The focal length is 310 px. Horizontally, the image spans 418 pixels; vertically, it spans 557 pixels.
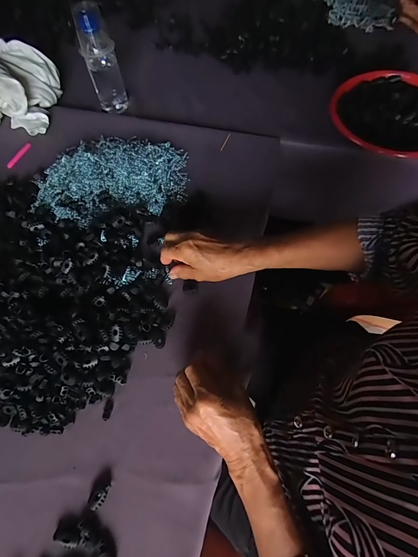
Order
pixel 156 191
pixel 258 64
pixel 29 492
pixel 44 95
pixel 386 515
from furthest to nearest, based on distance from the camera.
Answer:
pixel 258 64 → pixel 44 95 → pixel 156 191 → pixel 29 492 → pixel 386 515

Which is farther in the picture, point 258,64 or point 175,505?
point 258,64

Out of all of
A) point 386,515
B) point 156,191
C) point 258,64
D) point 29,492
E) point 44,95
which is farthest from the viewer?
point 258,64

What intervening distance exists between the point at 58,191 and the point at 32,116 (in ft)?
0.720

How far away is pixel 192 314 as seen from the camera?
1.457 feet

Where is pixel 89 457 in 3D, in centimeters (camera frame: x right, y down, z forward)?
(-14.3, 21.2, 37.0)

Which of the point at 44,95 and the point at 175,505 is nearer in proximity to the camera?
the point at 175,505

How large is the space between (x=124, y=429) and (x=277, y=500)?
0.185 m

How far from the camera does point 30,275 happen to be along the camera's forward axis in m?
0.424

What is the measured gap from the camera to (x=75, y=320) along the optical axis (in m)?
0.393

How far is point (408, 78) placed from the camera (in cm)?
62.3

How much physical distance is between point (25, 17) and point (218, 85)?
61.4cm

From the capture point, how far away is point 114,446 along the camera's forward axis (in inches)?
14.73

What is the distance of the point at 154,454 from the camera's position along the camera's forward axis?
14.66 inches

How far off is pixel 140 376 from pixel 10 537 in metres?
0.214

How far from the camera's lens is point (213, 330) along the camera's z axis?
0.441m

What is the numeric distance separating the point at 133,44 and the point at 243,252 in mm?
693

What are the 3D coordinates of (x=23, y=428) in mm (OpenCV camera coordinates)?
(-228, 183, 373)

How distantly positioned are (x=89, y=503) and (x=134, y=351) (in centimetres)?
17.0

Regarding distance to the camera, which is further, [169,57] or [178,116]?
[169,57]

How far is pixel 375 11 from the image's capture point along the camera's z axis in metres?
0.763

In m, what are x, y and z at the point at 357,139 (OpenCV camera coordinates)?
(0.268, -0.255, 0.569)

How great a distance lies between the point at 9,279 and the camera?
0.427 m
